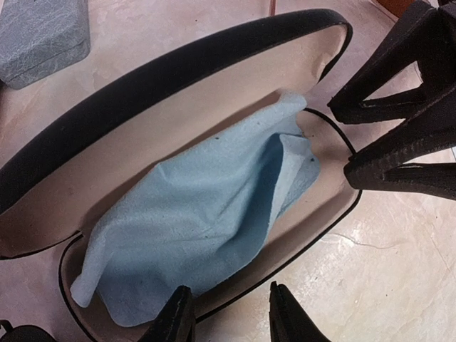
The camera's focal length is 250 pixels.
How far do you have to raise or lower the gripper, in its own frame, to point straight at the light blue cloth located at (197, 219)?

2.1 centimetres up.

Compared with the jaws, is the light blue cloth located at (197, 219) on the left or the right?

Left.

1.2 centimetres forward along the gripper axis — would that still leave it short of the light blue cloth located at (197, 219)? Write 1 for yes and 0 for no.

1

